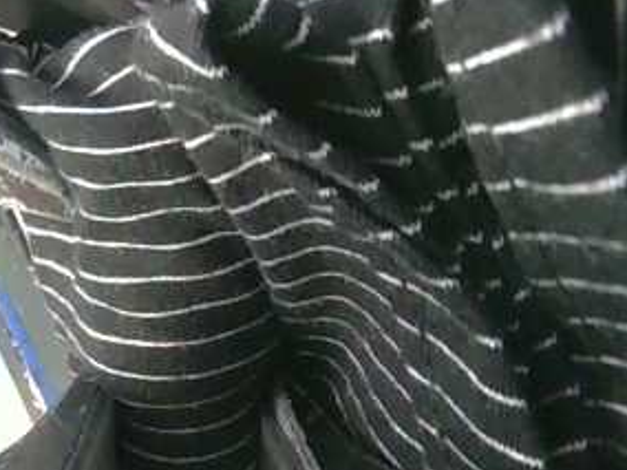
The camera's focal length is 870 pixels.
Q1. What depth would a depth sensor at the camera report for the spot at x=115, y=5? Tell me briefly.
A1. Somewhere near 124 millimeters.

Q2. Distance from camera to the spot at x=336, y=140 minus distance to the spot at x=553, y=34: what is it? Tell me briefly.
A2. by 24 millimeters

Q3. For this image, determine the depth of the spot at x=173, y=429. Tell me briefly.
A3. It's roughly 120 millimeters from the lens.

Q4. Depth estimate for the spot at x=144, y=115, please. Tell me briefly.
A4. That's 103 millimeters.

